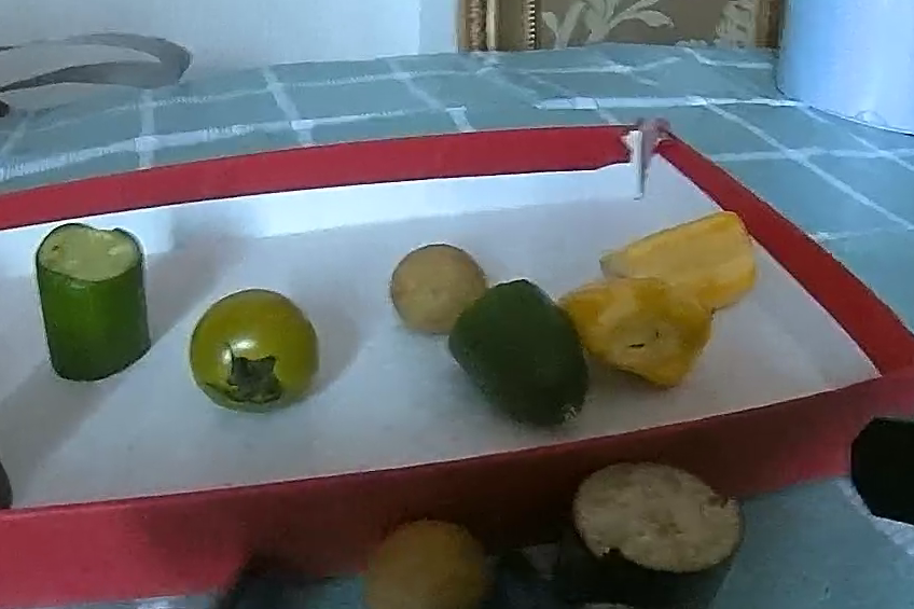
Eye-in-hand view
To crop the small orange-brown fruit at column 428, row 581 out of the photo while keeping the dark green fruit at column 520, row 353, which edge should you trim from: bottom or top?
bottom
Making a two-panel strip of the green tomato at column 253, row 349 and the dark green fruit at column 520, row 353 arranged as they are in the photo, which panel goes on the left, the green tomato at column 253, row 349 or the dark green fruit at column 520, row 353?
the green tomato
In a depth visualization where nearer surfaces are drawn brighter, which would appear brighter, the brown round fruit at column 439, row 288 or the small orange-brown fruit at column 428, row 581?
the small orange-brown fruit
Does the small orange-brown fruit at column 428, row 581 sit sideways between the green tomato at column 253, row 349 and the image's left edge?
no
If the robot collected items in top-down order as shown in the photo, which of the small orange-brown fruit at column 428, row 581 or the dark green fruit at column 520, row 353 would be collected later?
the small orange-brown fruit
